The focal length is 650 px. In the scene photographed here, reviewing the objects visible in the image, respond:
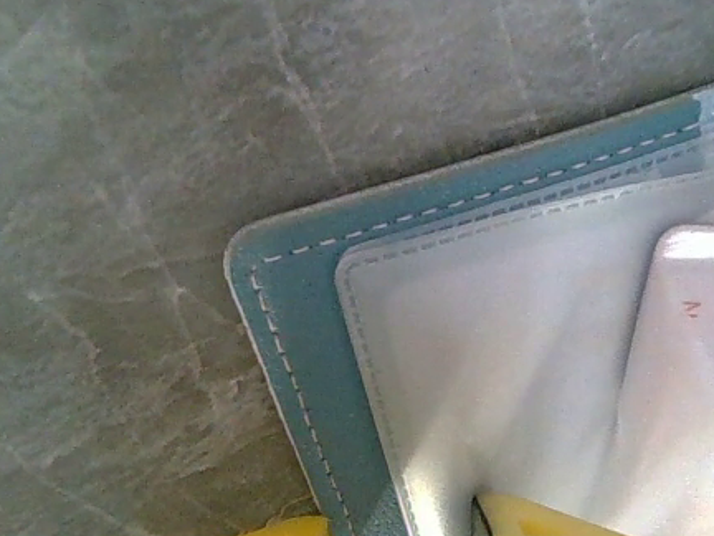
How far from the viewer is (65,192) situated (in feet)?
0.228

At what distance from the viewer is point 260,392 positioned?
0.083 meters

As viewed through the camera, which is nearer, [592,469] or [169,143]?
[169,143]

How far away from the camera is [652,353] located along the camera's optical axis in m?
0.083

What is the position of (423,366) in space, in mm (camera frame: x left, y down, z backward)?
(-9, 13, -82)

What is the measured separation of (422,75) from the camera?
7.2 centimetres

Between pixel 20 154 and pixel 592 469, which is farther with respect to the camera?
pixel 592 469

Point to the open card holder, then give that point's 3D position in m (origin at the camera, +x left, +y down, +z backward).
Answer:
(306, 371), at (0.006, 0.013, -0.082)

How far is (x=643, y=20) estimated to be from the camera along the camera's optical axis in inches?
2.94

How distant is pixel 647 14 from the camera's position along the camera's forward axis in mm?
74

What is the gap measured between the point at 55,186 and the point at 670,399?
0.079m

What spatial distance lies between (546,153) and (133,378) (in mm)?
56

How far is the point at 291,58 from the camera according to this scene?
0.069m

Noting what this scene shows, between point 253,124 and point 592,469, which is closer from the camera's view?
point 253,124

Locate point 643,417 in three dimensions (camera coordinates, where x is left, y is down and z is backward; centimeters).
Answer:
(-4.0, 2.1, -8.7)

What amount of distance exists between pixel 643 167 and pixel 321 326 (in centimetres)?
4.4

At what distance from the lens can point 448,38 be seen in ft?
0.233

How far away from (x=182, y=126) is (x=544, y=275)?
1.80 inches
